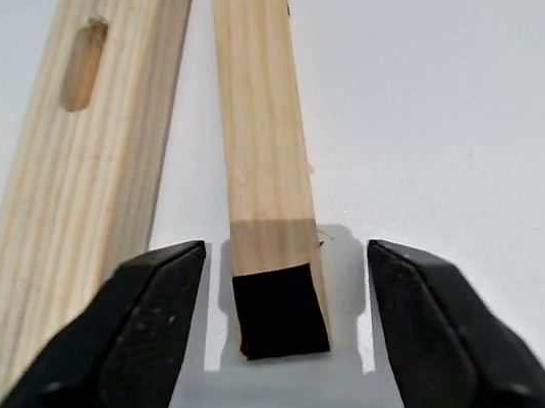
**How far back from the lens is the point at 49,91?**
13 cm

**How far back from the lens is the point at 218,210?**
11 cm

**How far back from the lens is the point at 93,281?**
10 cm

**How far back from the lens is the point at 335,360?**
9 cm

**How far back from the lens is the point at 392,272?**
8 cm

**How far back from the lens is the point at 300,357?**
9 cm

